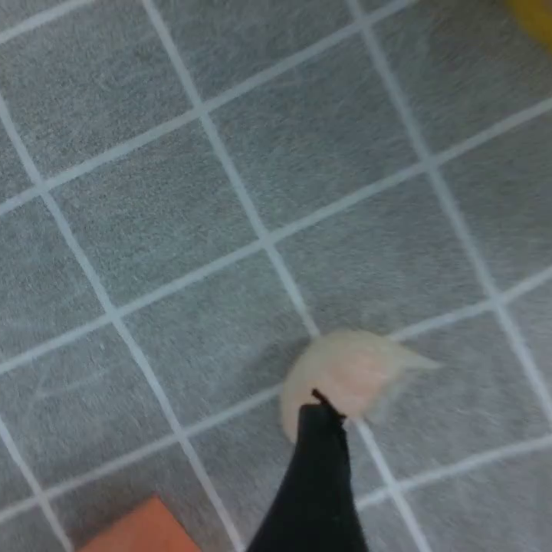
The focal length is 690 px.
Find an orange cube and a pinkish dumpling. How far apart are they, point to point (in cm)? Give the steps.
Orange cube: pixel (142, 529), depth ~ 18.8 cm
Pinkish dumpling: pixel (358, 367), depth ~ 18.7 cm
Gap across the image ~ 7.3 cm
Depth gap = 18.8 - 18.7 = 0.1 cm
Straight-line distance = sqrt(gap across the image**2 + depth gap**2) = sqrt(7.3**2 + 0.1**2) = 7.3 cm
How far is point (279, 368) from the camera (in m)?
0.190
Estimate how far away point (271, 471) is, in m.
0.195
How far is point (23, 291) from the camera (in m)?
0.195
